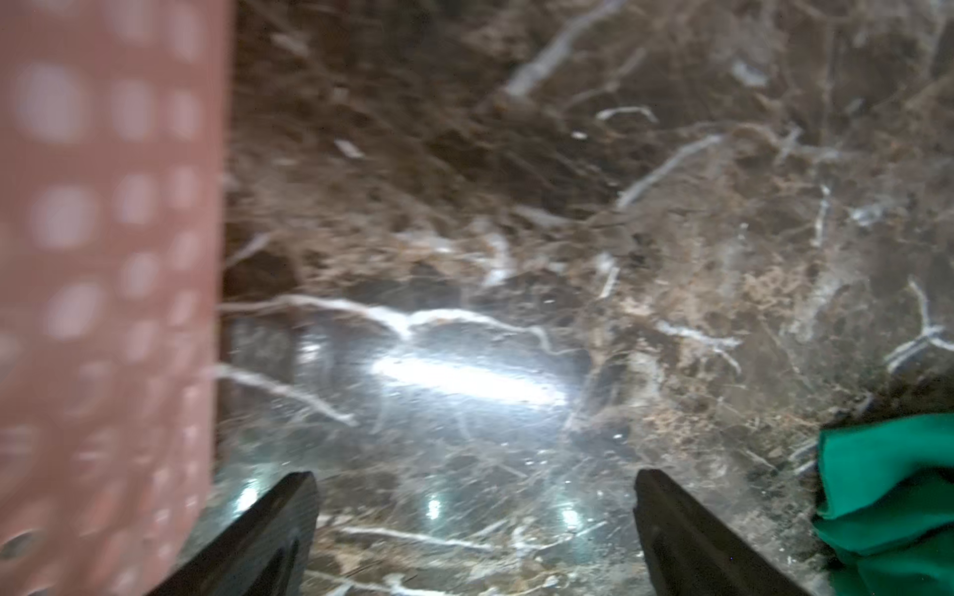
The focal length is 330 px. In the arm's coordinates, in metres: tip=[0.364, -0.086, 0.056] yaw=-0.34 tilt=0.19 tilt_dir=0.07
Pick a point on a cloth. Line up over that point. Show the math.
Cloth: at (869, 539)
Spot straight below the gripper: (454, 383)
Error right in the image ≈ 0.257 m
Error up in the image ≈ -0.130 m
Image right, in the arm's axes = (cos(yaw), sin(yaw)) = (cos(-0.34), sin(-0.34)) = (0.943, -0.333)
Image up, in the arm's axes = (-sin(yaw), cos(yaw)) = (0.333, 0.943)
Move = error right · image right + error up · image up = 0.257 · (0.943, -0.333) + (-0.130) · (0.333, 0.943) = (0.199, -0.208) m
Goal = tip + move = (0.364, -0.086) + (0.199, -0.208) = (0.563, -0.294) m
Length of the move = √(0.199² + (-0.208)²) = 0.288 m
Lined up before moving (within 0.02 m)? 0.288 ≥ 0.02, so no
